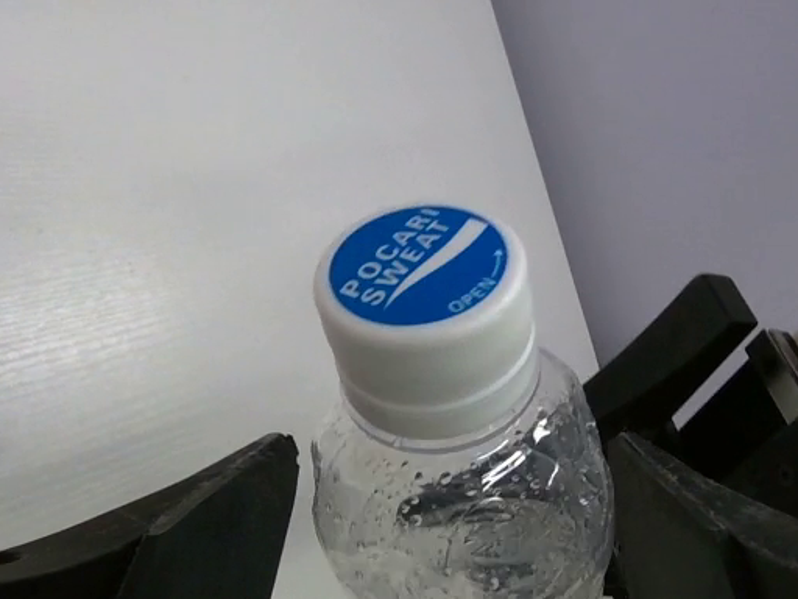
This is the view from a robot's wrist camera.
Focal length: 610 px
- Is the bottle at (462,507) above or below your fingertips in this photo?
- In the photo, the bottle at (462,507) is below the fingertips.
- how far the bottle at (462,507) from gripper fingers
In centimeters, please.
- Around 2.1 centimeters to the bottle at (462,507).
